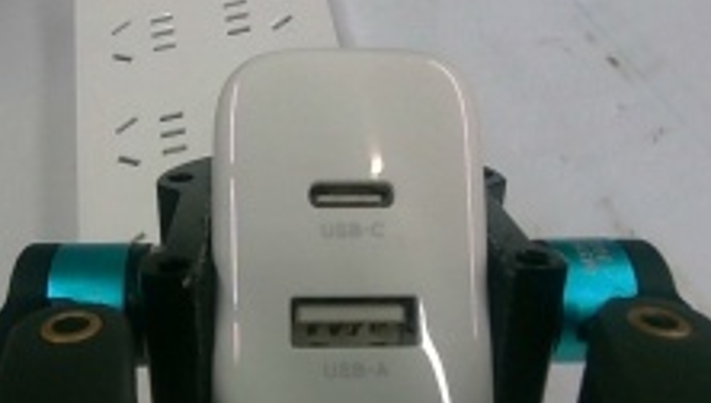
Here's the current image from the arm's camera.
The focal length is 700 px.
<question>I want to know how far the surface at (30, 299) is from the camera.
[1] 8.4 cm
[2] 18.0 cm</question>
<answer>1</answer>
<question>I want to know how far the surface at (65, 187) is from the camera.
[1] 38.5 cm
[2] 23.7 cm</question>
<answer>2</answer>
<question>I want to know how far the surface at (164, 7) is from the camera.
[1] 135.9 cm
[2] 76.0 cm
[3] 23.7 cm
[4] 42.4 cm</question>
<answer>3</answer>
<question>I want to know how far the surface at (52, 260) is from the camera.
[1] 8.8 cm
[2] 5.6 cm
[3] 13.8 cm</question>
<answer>1</answer>
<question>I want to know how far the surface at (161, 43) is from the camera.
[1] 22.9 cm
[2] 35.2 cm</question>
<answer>1</answer>
